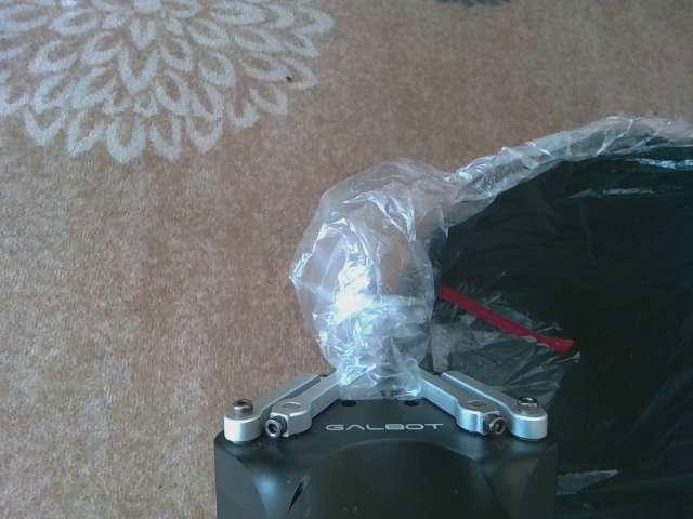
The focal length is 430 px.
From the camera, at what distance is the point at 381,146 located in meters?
0.516

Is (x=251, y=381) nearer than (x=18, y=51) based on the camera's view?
Yes

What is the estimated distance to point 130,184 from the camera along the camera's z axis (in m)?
0.449

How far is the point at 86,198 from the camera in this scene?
43.7 cm

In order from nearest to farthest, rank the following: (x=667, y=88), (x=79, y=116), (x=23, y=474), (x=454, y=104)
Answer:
(x=23, y=474) < (x=79, y=116) < (x=454, y=104) < (x=667, y=88)

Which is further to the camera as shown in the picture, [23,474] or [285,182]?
[285,182]

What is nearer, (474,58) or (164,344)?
(164,344)

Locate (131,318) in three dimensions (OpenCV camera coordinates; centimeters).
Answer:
(-20.8, 5.1, 40.9)

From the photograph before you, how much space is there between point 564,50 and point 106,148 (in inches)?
24.71

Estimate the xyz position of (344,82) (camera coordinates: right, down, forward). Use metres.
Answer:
(-0.004, -0.231, 0.536)

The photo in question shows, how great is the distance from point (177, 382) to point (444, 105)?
453 millimetres

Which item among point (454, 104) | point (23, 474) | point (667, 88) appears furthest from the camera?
point (667, 88)

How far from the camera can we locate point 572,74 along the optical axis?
1.985 ft

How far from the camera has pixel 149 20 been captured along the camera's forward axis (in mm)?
517

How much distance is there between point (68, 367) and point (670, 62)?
888mm

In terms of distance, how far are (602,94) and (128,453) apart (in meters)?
0.729

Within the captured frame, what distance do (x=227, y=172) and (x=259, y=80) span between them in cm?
13.2

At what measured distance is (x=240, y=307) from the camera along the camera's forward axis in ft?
1.409

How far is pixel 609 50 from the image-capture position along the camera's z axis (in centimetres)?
63.2

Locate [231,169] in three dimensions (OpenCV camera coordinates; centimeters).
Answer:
(-13.0, -10.7, 47.4)

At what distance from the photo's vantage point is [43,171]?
1.437 feet

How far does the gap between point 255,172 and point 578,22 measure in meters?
0.550

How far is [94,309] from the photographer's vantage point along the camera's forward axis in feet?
1.331
